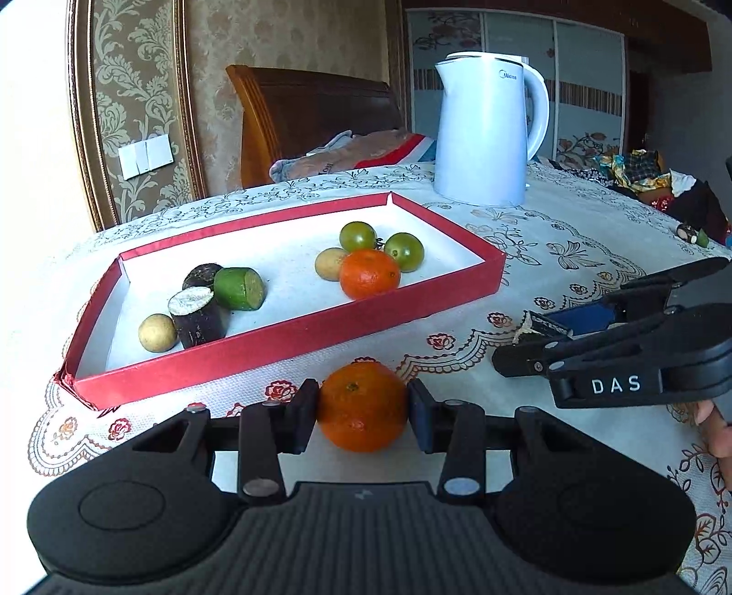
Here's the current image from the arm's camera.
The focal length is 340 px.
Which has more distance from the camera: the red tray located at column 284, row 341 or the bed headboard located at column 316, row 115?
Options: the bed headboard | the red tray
the bed headboard
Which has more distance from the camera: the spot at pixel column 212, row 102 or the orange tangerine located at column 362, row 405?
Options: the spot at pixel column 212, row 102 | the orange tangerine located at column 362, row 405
the spot at pixel column 212, row 102
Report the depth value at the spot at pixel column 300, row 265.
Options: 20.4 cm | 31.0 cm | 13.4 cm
31.0 cm
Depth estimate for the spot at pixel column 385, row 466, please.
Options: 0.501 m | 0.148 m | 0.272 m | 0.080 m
0.148 m
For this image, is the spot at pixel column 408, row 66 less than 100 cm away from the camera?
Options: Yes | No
No
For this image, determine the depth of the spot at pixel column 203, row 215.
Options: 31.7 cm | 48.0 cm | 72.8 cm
48.0 cm
